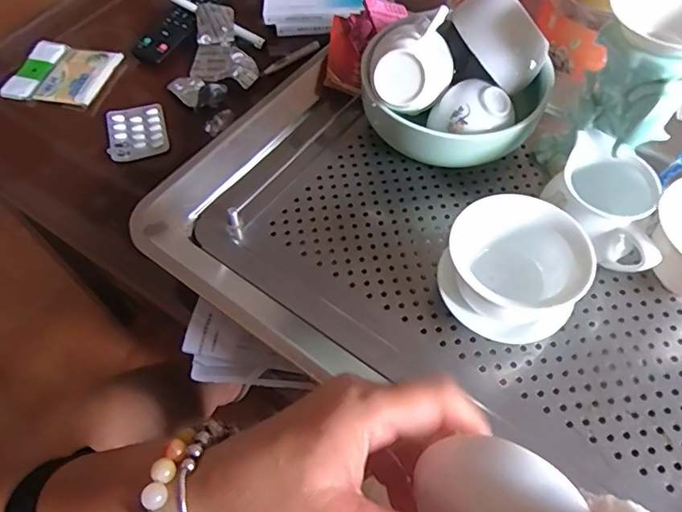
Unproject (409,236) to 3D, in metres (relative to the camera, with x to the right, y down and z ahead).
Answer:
(0.059, -0.017, 0.440)

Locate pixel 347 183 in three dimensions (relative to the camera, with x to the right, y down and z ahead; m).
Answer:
(0.006, -0.067, 0.468)

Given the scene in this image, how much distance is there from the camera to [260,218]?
0.46 m

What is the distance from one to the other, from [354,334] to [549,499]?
0.21 m

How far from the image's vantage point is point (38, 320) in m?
1.06

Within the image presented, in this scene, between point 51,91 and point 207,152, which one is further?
point 51,91

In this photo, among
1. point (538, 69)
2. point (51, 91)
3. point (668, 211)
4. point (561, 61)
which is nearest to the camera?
point (668, 211)

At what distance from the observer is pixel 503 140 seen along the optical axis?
16.70 inches

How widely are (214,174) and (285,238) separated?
0.09 metres

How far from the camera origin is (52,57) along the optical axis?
24.91 inches

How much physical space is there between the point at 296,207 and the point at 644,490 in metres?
0.33

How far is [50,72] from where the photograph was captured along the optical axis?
0.61 meters

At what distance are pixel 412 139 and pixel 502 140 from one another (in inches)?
2.89

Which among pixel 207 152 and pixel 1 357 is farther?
pixel 1 357

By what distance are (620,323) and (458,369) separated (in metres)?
0.13

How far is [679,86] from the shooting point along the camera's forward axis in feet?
1.13

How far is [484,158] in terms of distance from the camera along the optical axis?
436mm

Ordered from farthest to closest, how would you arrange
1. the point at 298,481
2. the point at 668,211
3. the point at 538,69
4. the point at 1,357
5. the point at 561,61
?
the point at 1,357, the point at 561,61, the point at 538,69, the point at 668,211, the point at 298,481

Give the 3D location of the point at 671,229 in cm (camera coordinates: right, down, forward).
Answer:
(23.1, -1.8, 35.8)

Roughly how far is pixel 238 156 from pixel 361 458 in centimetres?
33.2

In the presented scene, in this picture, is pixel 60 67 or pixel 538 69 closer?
pixel 538 69

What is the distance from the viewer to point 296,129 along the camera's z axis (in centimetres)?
50.6

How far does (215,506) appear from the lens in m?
0.21
